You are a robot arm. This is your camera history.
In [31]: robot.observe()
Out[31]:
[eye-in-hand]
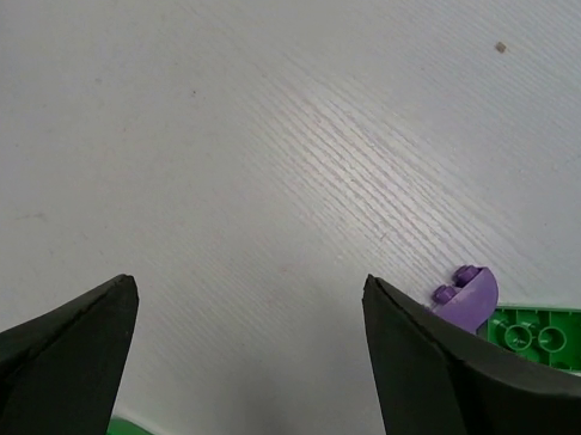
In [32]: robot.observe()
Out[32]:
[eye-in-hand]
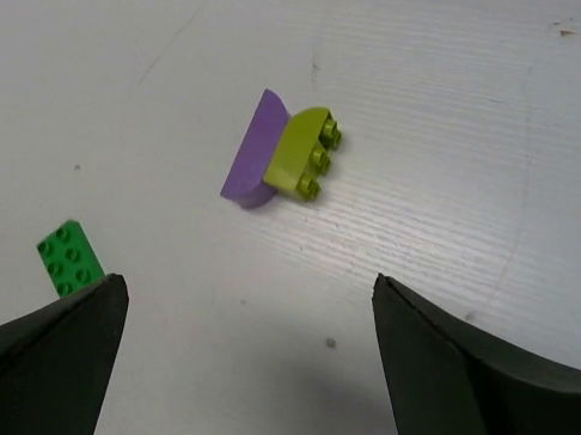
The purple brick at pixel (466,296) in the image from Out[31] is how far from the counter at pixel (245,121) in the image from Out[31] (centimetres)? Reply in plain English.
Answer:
16.6 centimeters or so.
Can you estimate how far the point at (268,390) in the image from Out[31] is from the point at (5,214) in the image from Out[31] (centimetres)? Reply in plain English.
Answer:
Just about 21.9 centimeters.
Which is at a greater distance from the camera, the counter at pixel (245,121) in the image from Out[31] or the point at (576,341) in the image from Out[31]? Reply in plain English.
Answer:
That's the counter at pixel (245,121) in the image from Out[31].
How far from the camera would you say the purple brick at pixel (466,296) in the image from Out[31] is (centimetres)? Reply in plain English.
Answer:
I'd estimate 23.8 centimeters.
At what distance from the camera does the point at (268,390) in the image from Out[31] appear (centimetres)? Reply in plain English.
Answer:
The camera is 27.8 centimeters from the point at (268,390) in the image from Out[31].
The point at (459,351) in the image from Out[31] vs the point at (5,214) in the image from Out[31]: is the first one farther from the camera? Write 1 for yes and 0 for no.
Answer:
0
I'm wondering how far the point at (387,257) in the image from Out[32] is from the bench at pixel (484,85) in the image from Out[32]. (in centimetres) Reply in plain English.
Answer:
About 10.7 centimeters, straight-line.
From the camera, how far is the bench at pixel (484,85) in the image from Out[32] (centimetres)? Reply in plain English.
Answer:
Estimated at 25.9 centimeters.
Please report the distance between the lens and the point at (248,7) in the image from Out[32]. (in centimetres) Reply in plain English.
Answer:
Around 30.4 centimeters.
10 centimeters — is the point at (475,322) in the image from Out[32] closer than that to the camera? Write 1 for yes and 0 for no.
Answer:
0
